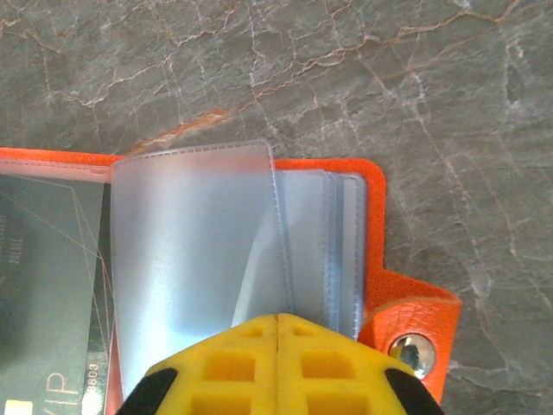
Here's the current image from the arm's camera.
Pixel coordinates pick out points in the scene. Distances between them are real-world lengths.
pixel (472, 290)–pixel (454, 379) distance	2.3 centimetres.
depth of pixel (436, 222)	8.8 centimetres.
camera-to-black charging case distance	Not found.
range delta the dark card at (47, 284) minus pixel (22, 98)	-4.1 centimetres.
